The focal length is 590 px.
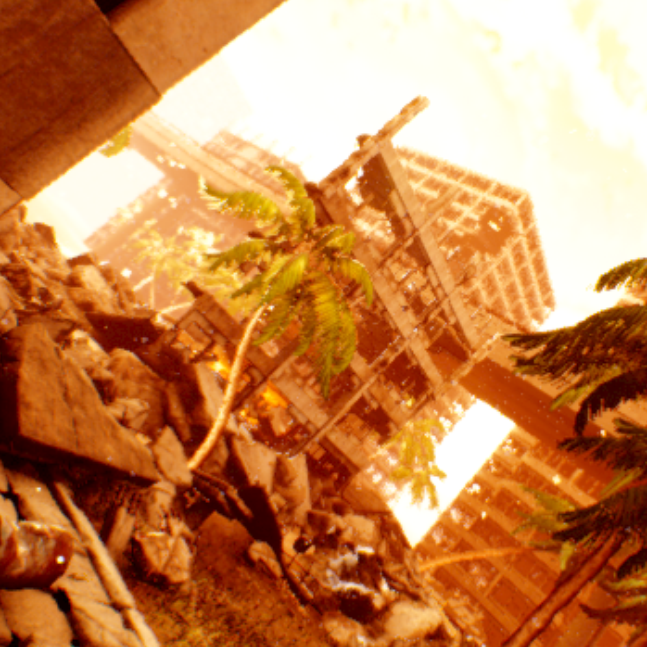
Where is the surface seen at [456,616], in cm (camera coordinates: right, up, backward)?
(1093, -2319, -4690)

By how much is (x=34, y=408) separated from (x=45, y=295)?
12929 mm

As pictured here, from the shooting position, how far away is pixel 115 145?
104ft

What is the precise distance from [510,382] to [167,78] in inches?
1795

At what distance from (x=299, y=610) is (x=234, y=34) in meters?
16.2

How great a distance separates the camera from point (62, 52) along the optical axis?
233 centimetres

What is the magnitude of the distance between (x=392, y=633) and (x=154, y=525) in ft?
31.3

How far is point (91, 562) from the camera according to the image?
312 inches

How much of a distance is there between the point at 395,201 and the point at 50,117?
77.4 feet

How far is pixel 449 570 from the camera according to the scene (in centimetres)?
5270

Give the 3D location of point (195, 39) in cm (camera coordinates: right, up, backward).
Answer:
(-51, 118, -255)

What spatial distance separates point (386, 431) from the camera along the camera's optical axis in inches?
1328

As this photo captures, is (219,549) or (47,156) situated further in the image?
(219,549)

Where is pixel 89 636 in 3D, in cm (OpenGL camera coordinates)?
(-216, -301, -637)

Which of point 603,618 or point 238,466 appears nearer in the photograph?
point 238,466

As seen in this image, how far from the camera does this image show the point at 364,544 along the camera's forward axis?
86.8ft

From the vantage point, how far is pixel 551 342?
12.1 m

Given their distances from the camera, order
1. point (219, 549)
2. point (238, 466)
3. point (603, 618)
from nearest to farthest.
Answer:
point (219, 549)
point (238, 466)
point (603, 618)

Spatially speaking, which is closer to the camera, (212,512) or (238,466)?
(212,512)

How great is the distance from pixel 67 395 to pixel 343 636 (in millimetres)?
11075

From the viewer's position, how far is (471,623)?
46776mm

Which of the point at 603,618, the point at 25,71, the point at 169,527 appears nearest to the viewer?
the point at 25,71

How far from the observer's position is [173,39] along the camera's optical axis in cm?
251
